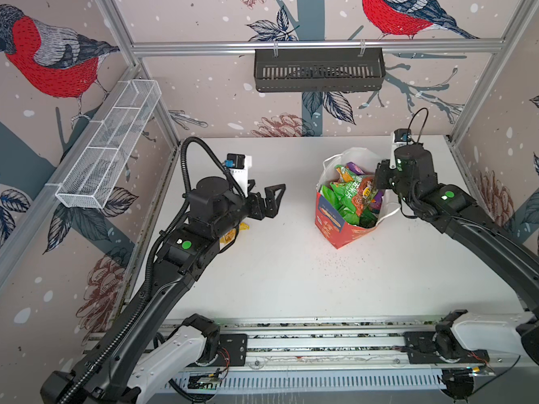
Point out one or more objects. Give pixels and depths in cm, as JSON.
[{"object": "aluminium mounting rail", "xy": [362, 345], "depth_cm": 75.8}]
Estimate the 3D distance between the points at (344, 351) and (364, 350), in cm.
5.0
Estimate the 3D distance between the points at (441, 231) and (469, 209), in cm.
6.1
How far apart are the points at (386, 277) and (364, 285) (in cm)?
7.4
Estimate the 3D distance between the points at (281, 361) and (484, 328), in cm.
46.9
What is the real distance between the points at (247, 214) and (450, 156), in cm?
92.3
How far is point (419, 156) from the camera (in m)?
0.552
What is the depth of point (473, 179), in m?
1.143
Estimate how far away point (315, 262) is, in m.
0.897
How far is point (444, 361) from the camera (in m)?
0.721
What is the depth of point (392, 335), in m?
0.774
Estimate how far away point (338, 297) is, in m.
0.837
